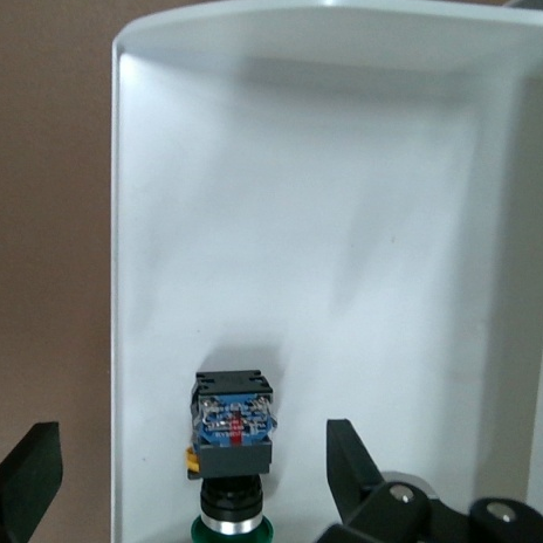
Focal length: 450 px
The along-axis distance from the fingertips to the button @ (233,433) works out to 1.1 in.
